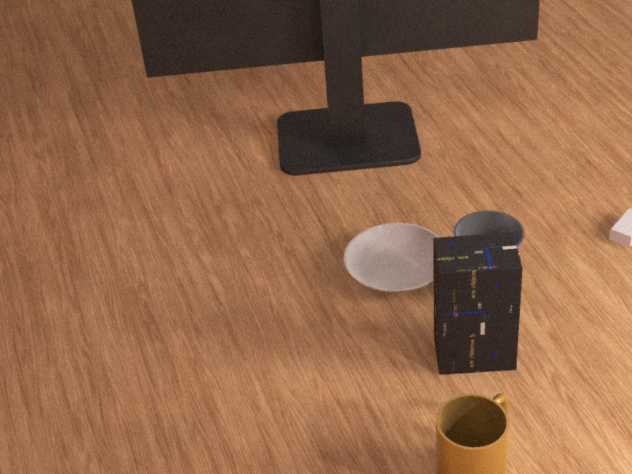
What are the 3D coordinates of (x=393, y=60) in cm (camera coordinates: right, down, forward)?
(13.5, -31.0, 192.3)

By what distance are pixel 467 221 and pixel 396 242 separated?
132 mm

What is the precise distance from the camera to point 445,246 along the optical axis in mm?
1270

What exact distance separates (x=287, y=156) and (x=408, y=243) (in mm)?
286

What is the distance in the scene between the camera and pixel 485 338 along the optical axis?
130.2 cm

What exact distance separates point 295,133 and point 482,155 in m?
0.30

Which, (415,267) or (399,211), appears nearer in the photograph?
(415,267)

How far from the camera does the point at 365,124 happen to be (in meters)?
1.76

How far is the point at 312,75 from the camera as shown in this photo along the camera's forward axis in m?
1.90

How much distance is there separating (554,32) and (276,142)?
1.868 feet

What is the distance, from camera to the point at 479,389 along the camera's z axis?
1320 millimetres

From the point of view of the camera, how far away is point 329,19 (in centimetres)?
157.4

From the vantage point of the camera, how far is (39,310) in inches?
58.51

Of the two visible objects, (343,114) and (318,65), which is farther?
(318,65)

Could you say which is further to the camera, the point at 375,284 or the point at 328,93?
the point at 328,93

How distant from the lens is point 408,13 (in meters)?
1.60

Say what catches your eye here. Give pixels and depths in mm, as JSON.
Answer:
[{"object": "box", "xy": [476, 302], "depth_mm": 1265}, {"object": "mug", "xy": [472, 430], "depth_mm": 1224}]

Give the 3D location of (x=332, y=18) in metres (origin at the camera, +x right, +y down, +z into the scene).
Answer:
(0.024, -0.314, 1.573)
